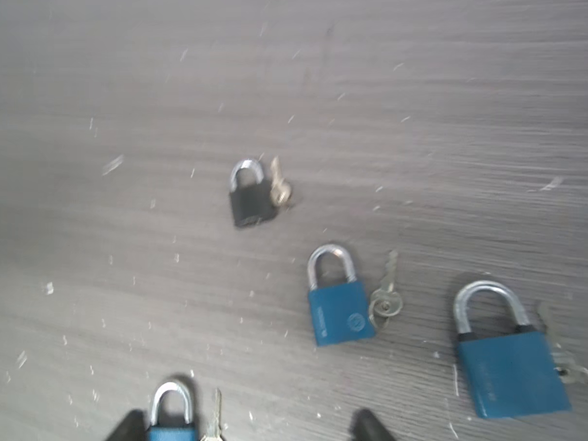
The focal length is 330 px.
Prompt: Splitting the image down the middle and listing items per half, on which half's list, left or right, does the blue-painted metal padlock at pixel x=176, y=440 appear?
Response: Left.

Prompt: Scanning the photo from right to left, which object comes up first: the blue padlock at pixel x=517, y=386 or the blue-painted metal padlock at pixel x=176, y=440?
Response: The blue padlock.

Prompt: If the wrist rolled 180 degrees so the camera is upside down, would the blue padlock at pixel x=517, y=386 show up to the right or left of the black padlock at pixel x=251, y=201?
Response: Left.

